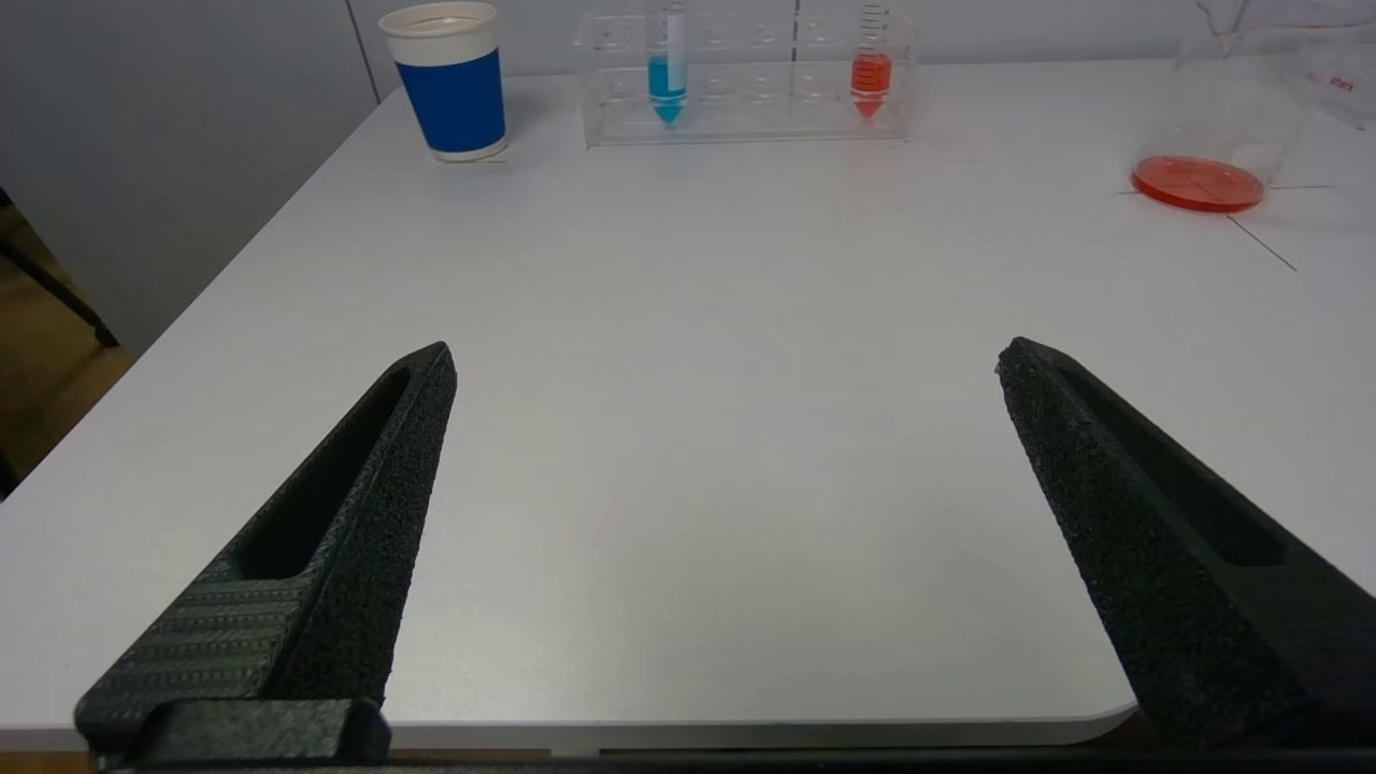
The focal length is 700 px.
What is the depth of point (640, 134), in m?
0.529
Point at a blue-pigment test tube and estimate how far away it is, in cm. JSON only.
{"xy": [671, 44], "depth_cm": 49.5}
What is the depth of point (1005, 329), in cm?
34.1
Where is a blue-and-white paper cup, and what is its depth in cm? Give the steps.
Position in the image: (442, 33)
Edge pixels: (405, 85), (500, 78)
Size in the image = √((500 − 405)² + (85 − 78)²) = 95 px
Physical size ≈ 6.3 cm
Distance = focal length × physical size / size in the image = 700 × 6.3 / 95 = 46.4 cm
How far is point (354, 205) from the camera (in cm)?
46.2
